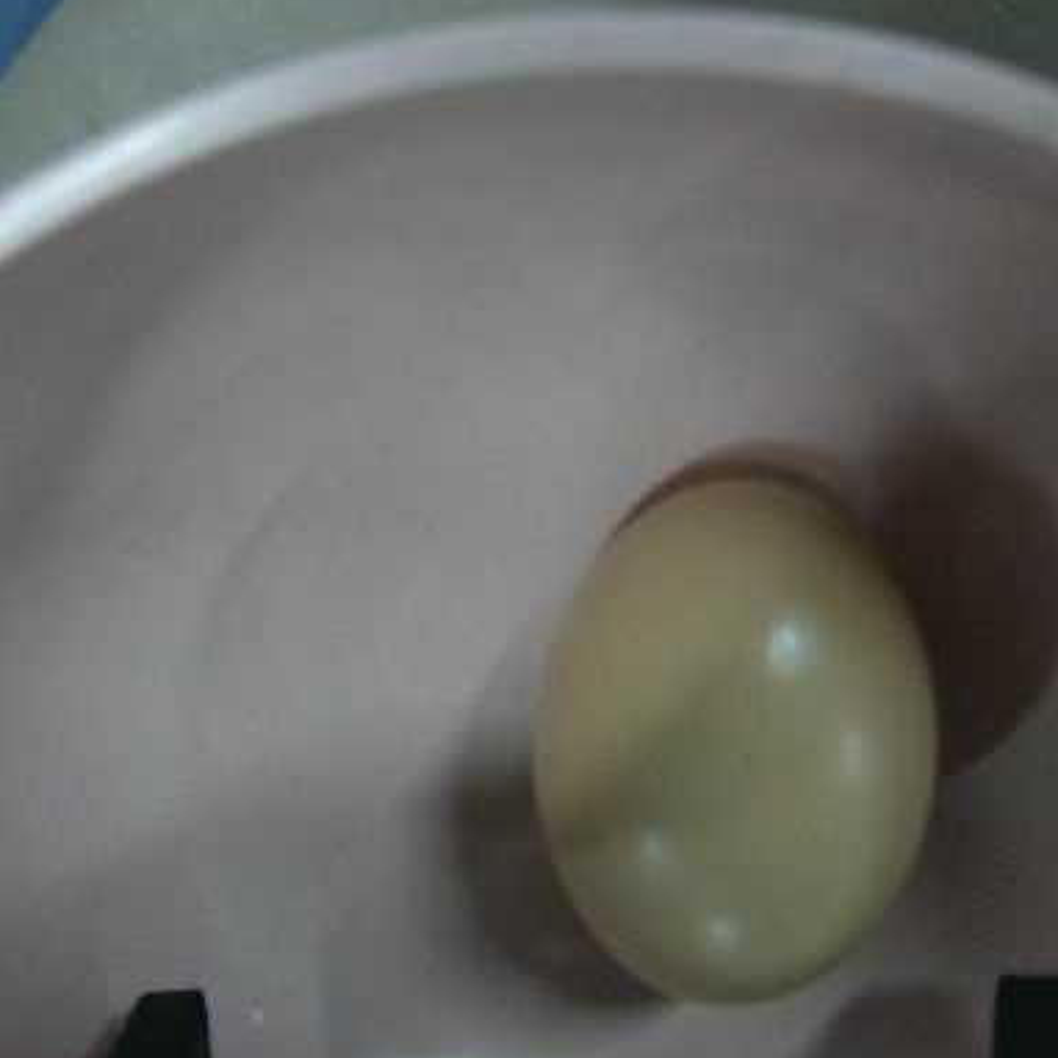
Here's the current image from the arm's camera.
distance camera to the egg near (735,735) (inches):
5.0
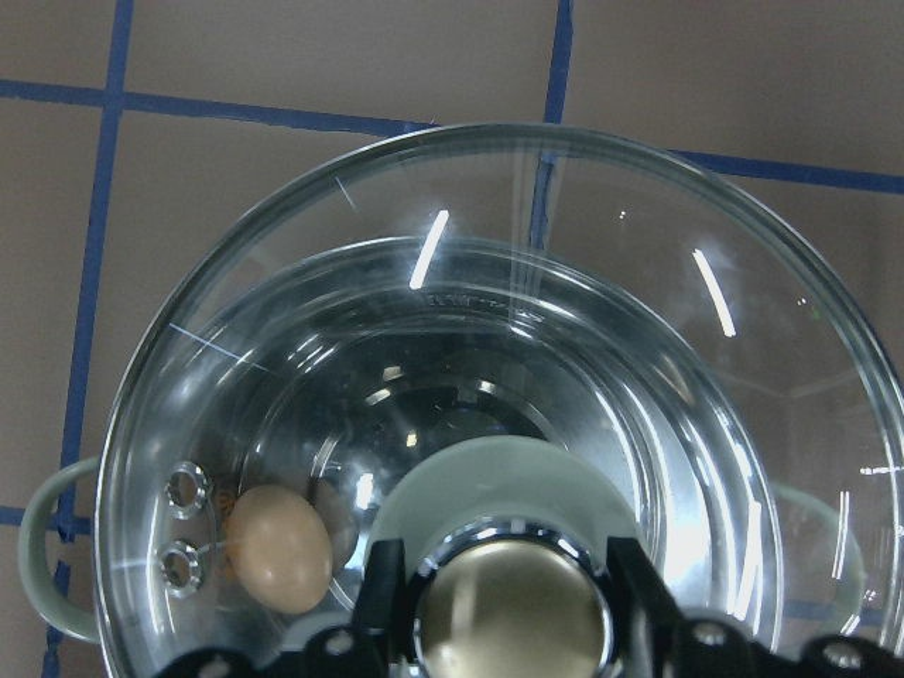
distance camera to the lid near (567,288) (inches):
8.8
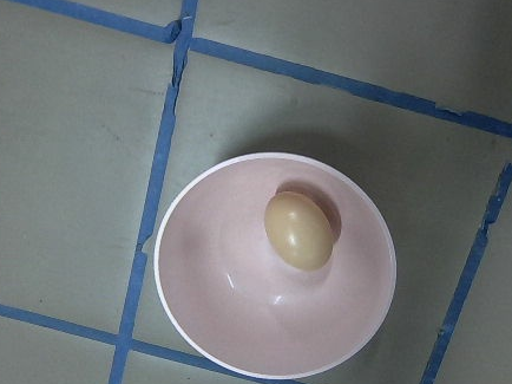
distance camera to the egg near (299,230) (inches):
14.3
